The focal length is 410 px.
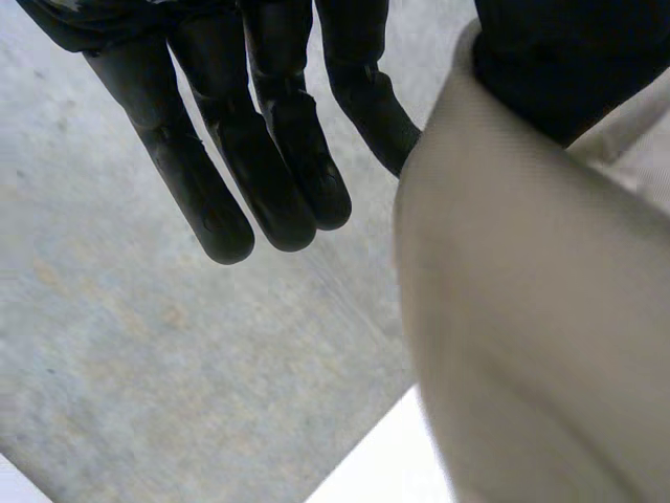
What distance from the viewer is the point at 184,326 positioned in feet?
2.342

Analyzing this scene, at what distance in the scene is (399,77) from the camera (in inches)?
33.50

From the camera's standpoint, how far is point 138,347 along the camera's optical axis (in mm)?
693

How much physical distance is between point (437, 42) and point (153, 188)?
657 millimetres

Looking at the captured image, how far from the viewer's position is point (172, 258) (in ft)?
2.352

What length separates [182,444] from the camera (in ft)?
2.298

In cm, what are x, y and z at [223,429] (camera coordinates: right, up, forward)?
(-19.8, -30.6, 71.8)

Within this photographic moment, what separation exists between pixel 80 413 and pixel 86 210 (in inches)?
13.21

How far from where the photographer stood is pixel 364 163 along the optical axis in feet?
2.685

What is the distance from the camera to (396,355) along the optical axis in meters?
0.808

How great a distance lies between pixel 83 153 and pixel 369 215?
51.8 centimetres

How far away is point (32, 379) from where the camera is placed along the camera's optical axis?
653mm

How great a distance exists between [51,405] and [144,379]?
0.467 ft

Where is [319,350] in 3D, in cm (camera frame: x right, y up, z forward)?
(-3.0, -17.9, 77.1)

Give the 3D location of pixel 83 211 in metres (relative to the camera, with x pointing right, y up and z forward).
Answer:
(-0.426, 0.074, 0.687)

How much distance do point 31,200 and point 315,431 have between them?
2.060 feet

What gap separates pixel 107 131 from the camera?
0.704 meters

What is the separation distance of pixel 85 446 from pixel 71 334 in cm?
18.4
